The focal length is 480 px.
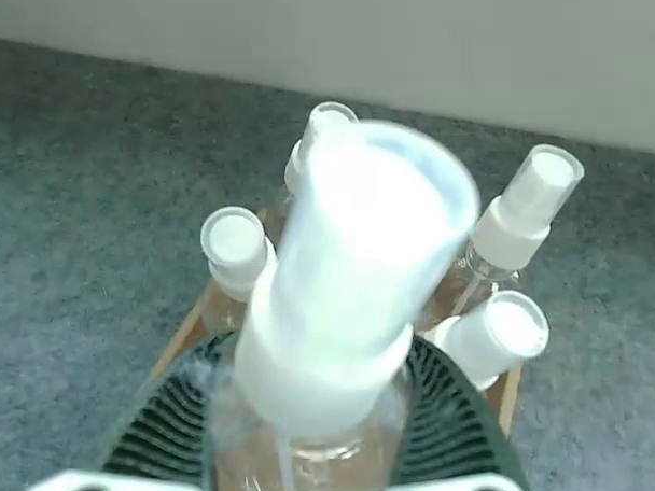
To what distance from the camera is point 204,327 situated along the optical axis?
0.239m

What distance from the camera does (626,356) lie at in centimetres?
27.2

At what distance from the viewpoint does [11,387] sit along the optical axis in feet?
0.831

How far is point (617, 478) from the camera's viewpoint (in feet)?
0.771

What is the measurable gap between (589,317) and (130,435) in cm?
27.7

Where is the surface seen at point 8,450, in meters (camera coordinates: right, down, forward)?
(-0.154, 0.099, 0.235)

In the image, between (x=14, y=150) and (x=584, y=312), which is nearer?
(x=584, y=312)

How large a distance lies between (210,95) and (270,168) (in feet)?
0.310

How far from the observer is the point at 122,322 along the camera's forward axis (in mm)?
276

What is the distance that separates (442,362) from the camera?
0.102m

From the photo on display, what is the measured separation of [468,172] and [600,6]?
0.422ft

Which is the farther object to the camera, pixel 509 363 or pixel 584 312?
pixel 584 312

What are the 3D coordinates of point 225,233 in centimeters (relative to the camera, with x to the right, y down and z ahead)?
(-2.8, -0.3, 13.6)

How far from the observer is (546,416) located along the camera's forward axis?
0.826 ft

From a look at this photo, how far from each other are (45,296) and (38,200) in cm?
7.7

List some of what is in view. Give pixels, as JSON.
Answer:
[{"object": "bottle", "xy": [301, 460]}]

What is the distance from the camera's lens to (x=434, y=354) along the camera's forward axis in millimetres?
105

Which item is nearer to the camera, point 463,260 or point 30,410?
point 463,260
